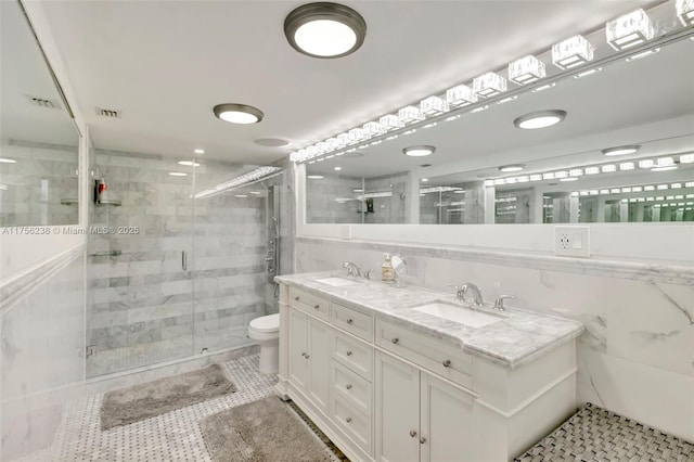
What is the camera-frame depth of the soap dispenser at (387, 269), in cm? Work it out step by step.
Edges: (388, 253), (388, 282)
Actual size parallel to the image plane ≈ 21.2 cm
Apparent size = 282 − 253 = 29 px
Focal length ≈ 300 px
Distance from the camera = focal length × actual size ÷ apparent size = 300 × 21.2 ÷ 29 = 219.3 cm
